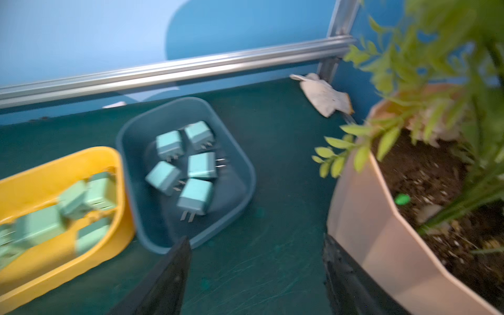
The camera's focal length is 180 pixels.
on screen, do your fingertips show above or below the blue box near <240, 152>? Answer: Below.
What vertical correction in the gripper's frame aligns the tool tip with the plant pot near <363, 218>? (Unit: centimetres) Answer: Down 4.2 cm.
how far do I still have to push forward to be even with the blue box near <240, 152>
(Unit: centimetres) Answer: 18.9 cm.
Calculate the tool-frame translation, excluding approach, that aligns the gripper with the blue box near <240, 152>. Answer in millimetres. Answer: Left 24 mm, then down 42 mm.
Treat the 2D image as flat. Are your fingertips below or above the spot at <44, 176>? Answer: Below.
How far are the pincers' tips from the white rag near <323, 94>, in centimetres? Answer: 42.0 cm.
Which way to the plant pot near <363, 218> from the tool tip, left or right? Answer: Right.
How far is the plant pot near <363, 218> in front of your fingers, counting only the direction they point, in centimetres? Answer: 6.3 cm.
